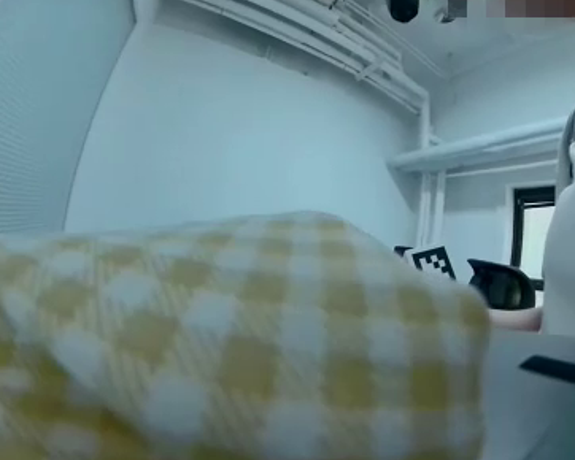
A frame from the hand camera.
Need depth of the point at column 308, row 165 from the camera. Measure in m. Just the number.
2.11
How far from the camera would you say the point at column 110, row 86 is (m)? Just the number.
1.25
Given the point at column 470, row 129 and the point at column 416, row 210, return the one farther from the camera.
point at column 416, row 210
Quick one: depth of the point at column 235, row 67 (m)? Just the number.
1.76
